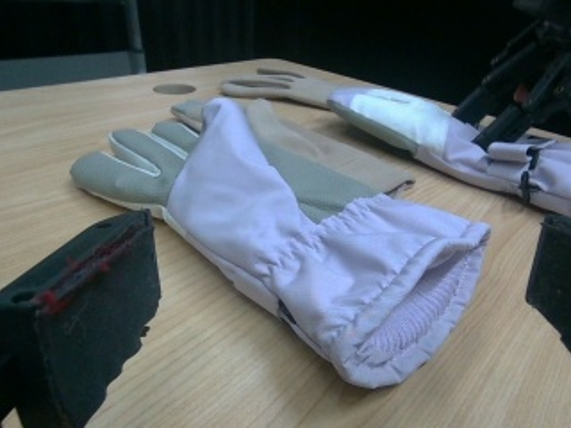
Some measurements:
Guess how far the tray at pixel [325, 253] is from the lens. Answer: No tray in view
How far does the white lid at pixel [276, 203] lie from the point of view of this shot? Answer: Not visible
Estimate how far from the lens the grey-palmed glove at pixel [131, 164] is. Answer: Approximately 248 millimetres
